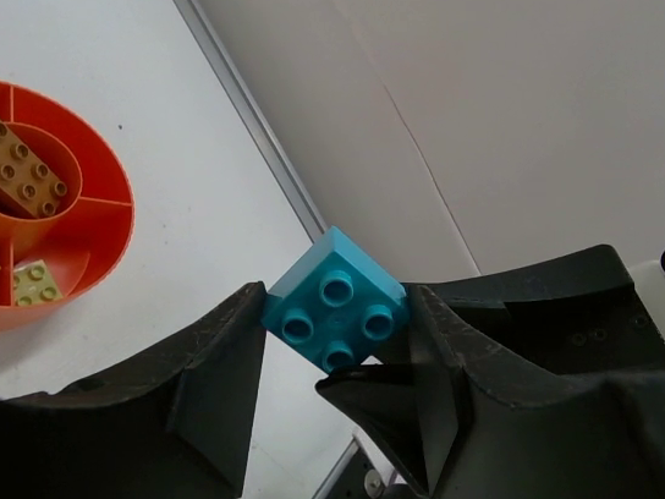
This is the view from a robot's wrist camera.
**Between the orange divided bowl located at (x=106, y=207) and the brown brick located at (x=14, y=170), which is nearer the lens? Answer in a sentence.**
In this photo, of the brown brick located at (x=14, y=170) and the orange divided bowl located at (x=106, y=207), the one closer to the camera is the brown brick.

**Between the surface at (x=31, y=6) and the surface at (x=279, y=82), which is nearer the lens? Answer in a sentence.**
In this photo, of the surface at (x=279, y=82) and the surface at (x=31, y=6), the one closer to the camera is the surface at (x=31, y=6).

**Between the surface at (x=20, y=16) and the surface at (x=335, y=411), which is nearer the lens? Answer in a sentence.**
In this photo, of the surface at (x=335, y=411) and the surface at (x=20, y=16), the one closer to the camera is the surface at (x=20, y=16).

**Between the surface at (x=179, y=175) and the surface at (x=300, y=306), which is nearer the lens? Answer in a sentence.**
In this photo, of the surface at (x=300, y=306) and the surface at (x=179, y=175), the one closer to the camera is the surface at (x=300, y=306).

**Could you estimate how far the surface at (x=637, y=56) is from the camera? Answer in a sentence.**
The distance between the lens and the surface at (x=637, y=56) is 44.4 centimetres.

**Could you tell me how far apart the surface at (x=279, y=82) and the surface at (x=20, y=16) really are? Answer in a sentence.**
The direct distance between the surface at (x=279, y=82) and the surface at (x=20, y=16) works out to 30.2 centimetres.

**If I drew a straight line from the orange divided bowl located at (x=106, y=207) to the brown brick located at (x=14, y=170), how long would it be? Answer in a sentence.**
The orange divided bowl located at (x=106, y=207) and the brown brick located at (x=14, y=170) are 7.0 centimetres apart.

